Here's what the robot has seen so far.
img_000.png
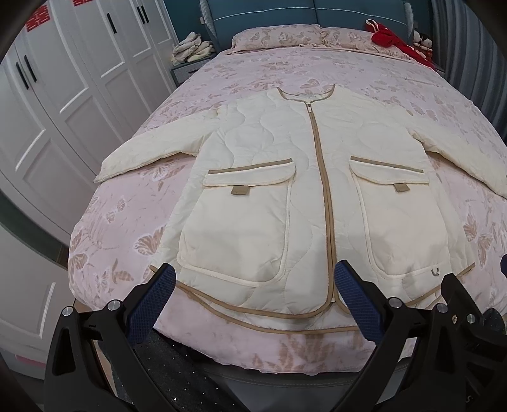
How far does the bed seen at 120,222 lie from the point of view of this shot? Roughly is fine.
36 cm.

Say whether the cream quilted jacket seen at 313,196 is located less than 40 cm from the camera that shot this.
Yes.

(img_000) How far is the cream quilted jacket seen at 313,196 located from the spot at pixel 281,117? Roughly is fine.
25 cm.

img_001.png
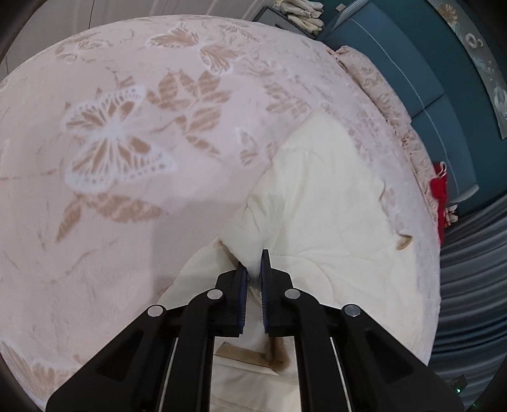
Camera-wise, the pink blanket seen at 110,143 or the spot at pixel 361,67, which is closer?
The pink blanket seen at 110,143.

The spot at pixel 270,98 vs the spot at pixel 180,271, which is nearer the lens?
The spot at pixel 180,271.

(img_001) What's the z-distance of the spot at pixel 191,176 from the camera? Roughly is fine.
15 cm.

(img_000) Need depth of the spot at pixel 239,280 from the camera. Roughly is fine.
23 cm.

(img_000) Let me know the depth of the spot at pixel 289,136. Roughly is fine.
39 cm.

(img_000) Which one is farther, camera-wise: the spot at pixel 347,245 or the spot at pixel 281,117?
The spot at pixel 281,117.

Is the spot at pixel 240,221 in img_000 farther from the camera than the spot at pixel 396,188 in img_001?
No.

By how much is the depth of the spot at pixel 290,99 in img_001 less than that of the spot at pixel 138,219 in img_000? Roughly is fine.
6 cm.

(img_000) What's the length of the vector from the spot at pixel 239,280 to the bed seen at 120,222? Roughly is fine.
31 cm.

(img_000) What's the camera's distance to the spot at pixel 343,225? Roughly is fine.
25 cm.

